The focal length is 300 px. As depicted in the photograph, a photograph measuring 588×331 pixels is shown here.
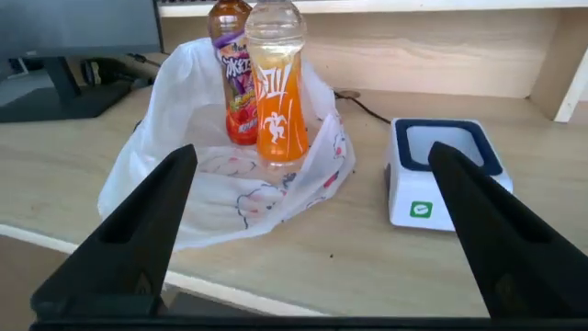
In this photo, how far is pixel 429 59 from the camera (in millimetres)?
586

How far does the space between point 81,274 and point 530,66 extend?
2.297 ft

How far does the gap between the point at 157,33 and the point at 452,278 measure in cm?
62.5

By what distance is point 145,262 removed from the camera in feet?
0.253

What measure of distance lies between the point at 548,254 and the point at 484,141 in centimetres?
28.6

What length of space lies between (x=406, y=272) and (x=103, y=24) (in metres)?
0.668

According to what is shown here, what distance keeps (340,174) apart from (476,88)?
1.346 feet

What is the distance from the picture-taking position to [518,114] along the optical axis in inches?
20.23

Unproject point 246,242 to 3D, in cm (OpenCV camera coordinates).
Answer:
(-4.7, 7.8, 30.4)

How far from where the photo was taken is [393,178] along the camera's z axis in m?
0.311

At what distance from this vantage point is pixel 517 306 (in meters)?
0.075

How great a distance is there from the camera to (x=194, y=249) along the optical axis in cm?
29.9

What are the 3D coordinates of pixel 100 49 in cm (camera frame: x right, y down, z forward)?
(-38.3, -23.0, 59.3)

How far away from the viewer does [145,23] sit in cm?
57.3

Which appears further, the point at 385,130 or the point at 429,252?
the point at 385,130

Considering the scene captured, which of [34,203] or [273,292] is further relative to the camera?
[34,203]

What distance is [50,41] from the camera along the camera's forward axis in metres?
0.595

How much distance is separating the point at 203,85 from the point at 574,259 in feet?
1.607

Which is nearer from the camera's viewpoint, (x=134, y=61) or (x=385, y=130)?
(x=385, y=130)

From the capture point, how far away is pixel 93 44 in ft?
1.934

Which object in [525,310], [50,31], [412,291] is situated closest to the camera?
[525,310]

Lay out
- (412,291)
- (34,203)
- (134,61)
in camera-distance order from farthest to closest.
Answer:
(134,61) → (34,203) → (412,291)

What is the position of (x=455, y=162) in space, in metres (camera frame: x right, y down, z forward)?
(0.059, -0.001, 0.109)
